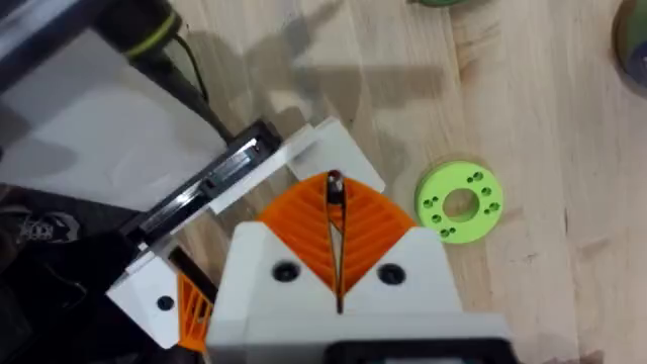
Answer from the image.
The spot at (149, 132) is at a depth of 16.5cm.
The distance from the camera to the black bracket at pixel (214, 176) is 20.3cm.
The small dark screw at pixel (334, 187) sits 16.1cm from the camera.
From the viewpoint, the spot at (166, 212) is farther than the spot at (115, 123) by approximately 5.7cm.
